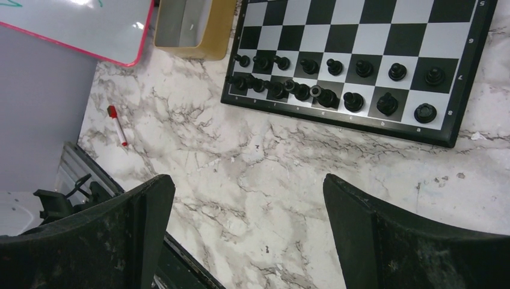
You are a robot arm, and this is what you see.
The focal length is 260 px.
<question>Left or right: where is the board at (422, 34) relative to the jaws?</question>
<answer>The answer is right.</answer>
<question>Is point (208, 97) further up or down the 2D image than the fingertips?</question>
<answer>In the 2D image, point (208, 97) appears further up.</answer>
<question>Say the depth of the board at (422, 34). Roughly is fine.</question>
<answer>I'd estimate 24 centimeters.</answer>
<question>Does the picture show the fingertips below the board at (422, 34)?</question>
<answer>Yes.</answer>
